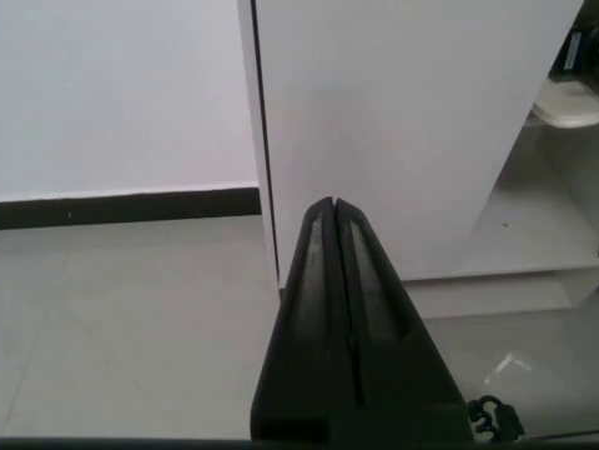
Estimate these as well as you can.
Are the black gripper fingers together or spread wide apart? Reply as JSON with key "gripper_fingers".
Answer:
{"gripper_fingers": "together"}
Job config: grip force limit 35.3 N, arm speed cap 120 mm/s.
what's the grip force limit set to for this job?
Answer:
The grip force limit is 35.3 N.
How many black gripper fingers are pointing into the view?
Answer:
There are two black gripper fingers.
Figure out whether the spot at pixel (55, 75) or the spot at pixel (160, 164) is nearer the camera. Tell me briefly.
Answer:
Pretty sure it's the spot at pixel (55, 75).
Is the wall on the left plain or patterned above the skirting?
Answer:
The wall is plain white with no pattern.
